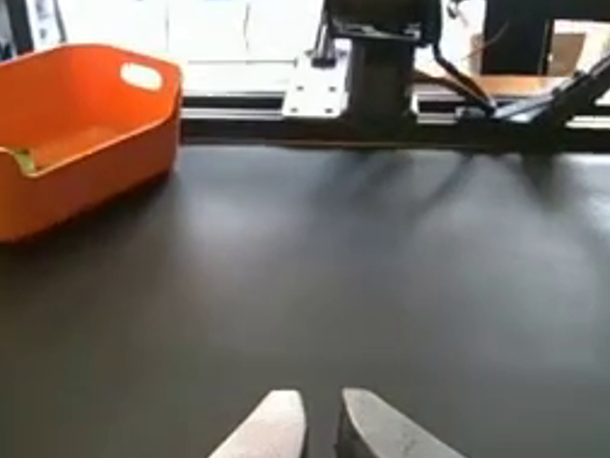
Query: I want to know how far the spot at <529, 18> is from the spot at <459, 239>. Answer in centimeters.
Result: 52.4cm.
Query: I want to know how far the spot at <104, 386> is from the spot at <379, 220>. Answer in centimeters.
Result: 23.4cm.
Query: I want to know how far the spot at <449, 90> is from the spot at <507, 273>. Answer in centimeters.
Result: 26.7cm.
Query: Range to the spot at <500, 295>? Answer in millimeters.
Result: 474mm.
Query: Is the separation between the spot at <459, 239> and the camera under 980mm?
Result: Yes.
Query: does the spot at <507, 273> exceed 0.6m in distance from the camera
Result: No.
